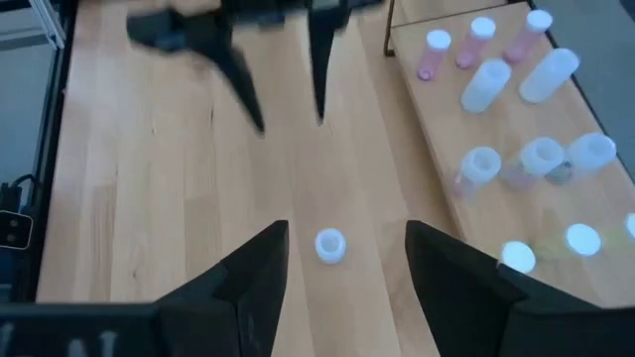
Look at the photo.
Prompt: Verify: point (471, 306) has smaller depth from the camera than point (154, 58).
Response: yep

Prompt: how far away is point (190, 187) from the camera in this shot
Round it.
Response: 0.43 meters

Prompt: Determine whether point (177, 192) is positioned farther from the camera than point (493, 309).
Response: yep

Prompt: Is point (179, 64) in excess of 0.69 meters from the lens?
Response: nope

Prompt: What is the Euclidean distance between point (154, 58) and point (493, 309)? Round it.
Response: 0.59 meters

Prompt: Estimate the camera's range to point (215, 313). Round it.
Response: 0.05 meters

